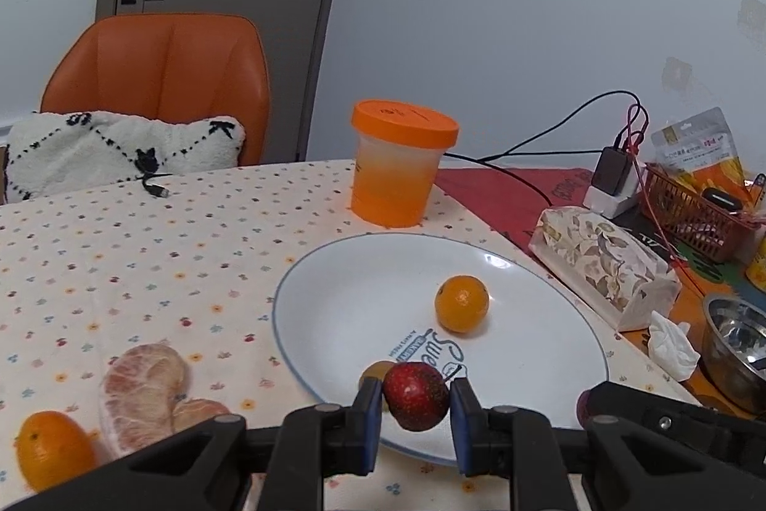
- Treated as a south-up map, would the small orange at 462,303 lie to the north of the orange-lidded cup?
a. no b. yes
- b
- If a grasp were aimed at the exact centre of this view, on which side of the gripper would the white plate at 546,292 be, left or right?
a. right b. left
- a
